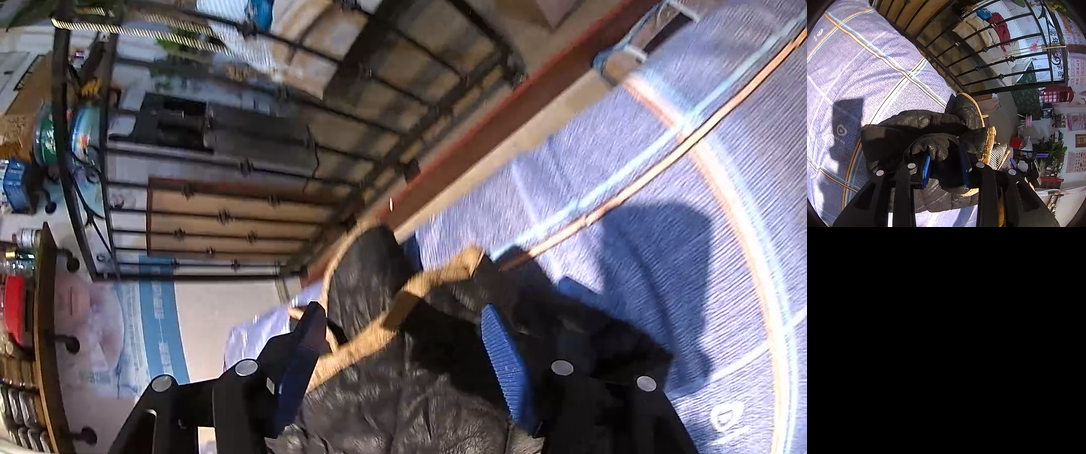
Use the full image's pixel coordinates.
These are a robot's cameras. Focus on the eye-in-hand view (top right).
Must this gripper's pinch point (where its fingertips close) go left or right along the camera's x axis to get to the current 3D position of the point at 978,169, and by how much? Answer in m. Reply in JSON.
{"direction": "right", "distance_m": 0.024}

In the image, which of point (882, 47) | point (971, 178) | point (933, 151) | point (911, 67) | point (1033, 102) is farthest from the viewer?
point (1033, 102)

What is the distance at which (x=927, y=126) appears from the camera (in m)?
0.243

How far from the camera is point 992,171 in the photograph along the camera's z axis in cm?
6.6

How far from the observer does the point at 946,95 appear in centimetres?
34.4

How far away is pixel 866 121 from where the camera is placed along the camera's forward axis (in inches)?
7.09

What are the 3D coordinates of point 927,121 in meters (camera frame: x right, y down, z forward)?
(-0.043, 0.008, 0.244)

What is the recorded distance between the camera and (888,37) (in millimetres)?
198

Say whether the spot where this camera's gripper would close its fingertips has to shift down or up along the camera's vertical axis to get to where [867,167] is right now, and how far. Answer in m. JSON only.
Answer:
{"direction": "down", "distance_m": 0.057}

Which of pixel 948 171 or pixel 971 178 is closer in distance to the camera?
pixel 971 178

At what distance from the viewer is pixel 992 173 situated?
64 millimetres

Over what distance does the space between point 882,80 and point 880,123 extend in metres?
0.097

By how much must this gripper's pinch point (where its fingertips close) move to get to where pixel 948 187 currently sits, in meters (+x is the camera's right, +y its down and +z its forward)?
(0.003, 0.044, -0.028)

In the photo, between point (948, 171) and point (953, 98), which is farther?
point (953, 98)

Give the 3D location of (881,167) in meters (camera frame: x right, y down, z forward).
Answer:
(-0.116, 0.089, 0.150)

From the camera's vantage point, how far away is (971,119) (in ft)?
0.987

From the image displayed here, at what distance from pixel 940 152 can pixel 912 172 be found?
37 millimetres

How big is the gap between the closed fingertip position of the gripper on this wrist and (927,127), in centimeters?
12.1

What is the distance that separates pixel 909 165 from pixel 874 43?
290mm

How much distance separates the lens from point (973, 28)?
2.298 feet

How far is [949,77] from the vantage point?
2.872 feet

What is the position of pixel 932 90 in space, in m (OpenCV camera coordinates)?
(-0.041, -0.080, 0.307)

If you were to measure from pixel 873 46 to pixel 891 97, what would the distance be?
150mm

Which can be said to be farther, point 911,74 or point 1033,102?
point 1033,102

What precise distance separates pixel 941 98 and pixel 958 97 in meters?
0.058

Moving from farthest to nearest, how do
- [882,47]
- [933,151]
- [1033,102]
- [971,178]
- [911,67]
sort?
[1033,102] > [911,67] > [882,47] > [933,151] > [971,178]

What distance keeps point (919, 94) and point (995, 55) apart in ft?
3.261
